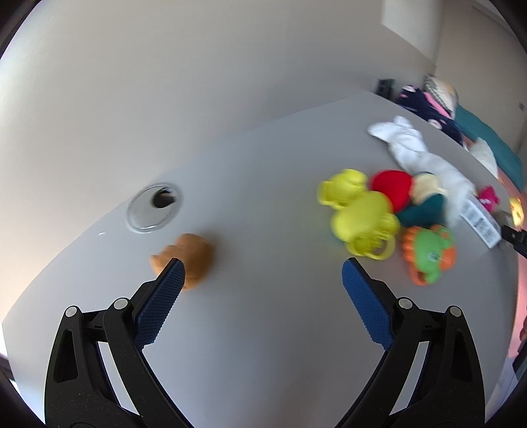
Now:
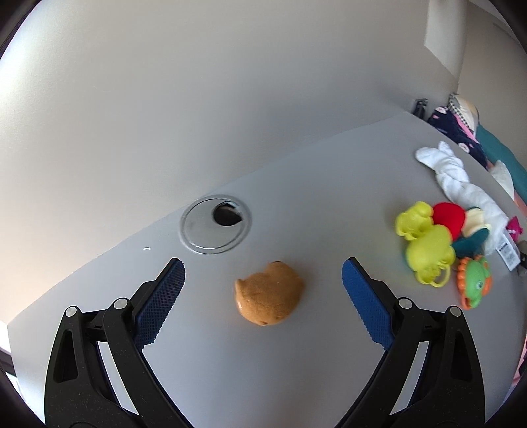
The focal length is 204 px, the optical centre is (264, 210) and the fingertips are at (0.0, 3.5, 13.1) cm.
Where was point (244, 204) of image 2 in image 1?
[179, 188]
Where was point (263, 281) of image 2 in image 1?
[172, 252]
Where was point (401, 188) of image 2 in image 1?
[346, 163]
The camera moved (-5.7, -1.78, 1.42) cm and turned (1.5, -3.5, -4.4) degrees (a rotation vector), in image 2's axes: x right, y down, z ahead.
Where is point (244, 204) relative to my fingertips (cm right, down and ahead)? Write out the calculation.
Same point in image 1: (179, 188)
Lens distortion: too large to triangulate
Depth by eye ≈ 19.1 cm
Right of the camera = (x - centre x) * depth / focal length = (244 - 264) * 19.1 / 204 = -1.9 cm
Down from the camera = (y - centre y) * depth / focal length = (204 - 210) * 19.1 / 204 = -0.6 cm
From the fingertips = (right, down, depth) - fingertips = (-1.9, -0.6, 19.1) - (0.0, 3.5, 13.1) = (-1.9, -4.1, 6.0) cm
Between the fingers? no
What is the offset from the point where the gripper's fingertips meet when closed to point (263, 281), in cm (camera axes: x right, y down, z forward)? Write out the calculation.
Same point in image 1: (172, 252)
Lens distortion: too large to triangulate
Depth by eye ≈ 11.7 cm
Right of the camera ≈ -0.1 cm
Down from the camera ≈ 4.3 cm
From the fingertips = (right, down, depth) - fingertips = (-0.1, 4.3, 11.7) - (0.0, 3.5, 13.1) = (-0.1, 0.8, -1.4) cm
Between the fingers? yes
